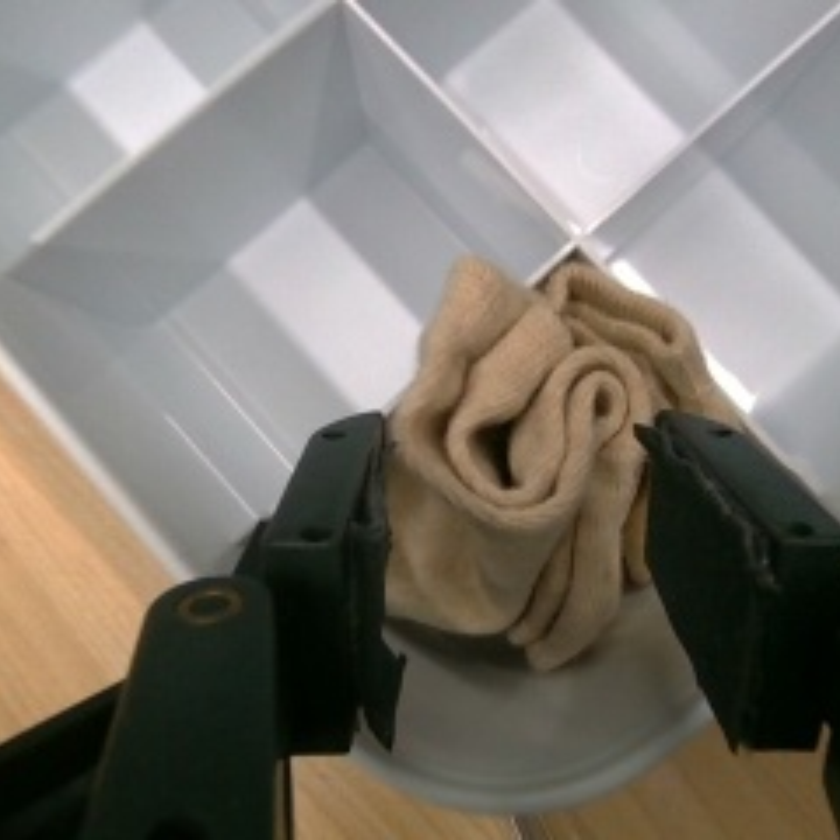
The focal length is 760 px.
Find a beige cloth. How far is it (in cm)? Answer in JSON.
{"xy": [533, 582], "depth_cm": 11.8}
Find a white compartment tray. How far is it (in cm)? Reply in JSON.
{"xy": [183, 183], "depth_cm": 14.5}
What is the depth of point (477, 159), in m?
0.138
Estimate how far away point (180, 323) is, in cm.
18.3
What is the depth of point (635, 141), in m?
0.188
